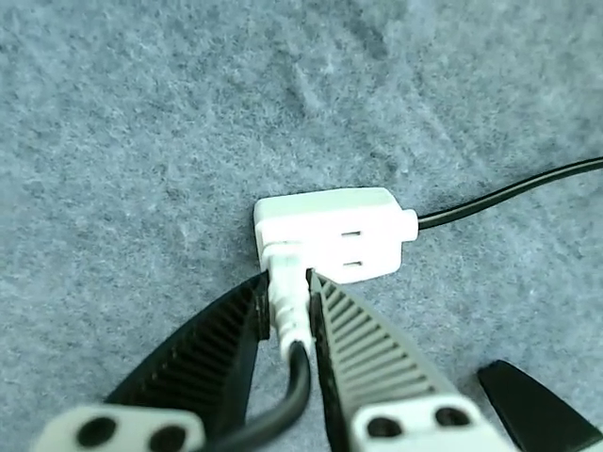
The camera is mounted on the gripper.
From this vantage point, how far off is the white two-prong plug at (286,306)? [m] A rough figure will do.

Around 0.12m

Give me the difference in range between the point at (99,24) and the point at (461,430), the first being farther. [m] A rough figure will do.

Around 0.06m

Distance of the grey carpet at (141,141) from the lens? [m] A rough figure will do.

Around 0.15m

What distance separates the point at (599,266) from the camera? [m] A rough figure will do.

Around 0.20m

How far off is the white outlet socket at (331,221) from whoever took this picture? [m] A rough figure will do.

Around 0.15m

